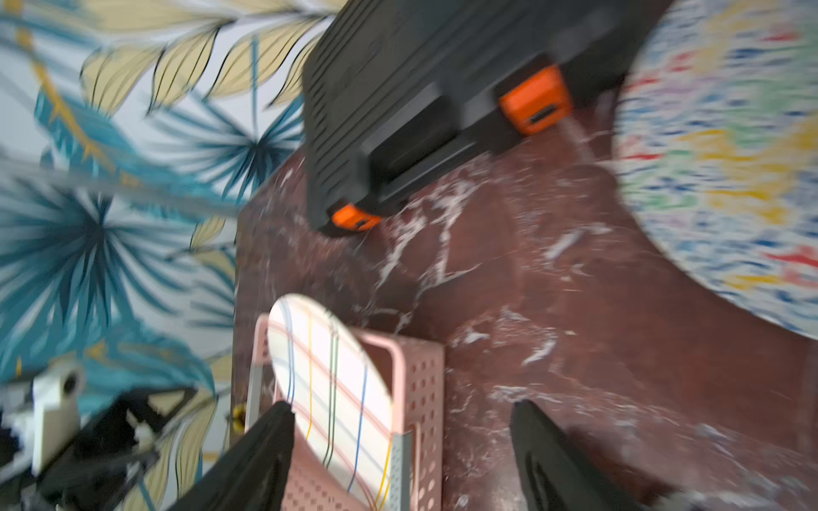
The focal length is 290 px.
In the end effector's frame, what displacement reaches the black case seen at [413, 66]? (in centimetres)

right: 0.8, up: 11.3 and forward: 26.1

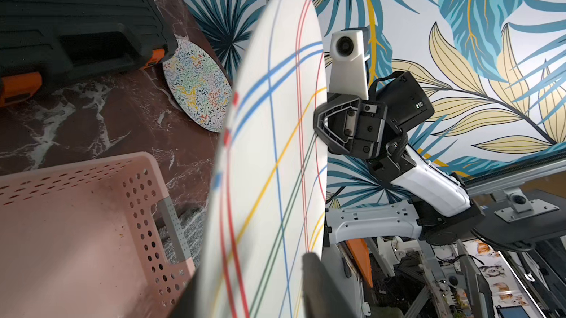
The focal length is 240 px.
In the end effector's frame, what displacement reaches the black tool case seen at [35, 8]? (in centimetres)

left: 26.8, up: 7.5 and forward: 25.6

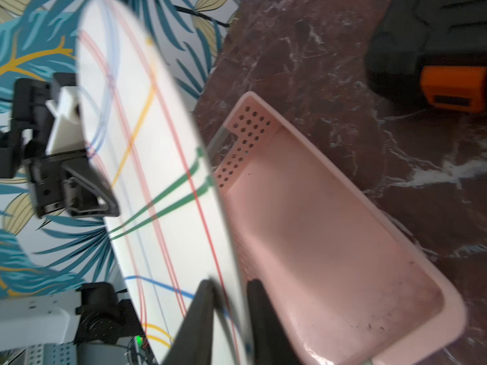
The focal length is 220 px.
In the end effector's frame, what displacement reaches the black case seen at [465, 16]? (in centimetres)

right: 16.9, up: 10.4 and forward: 12.7

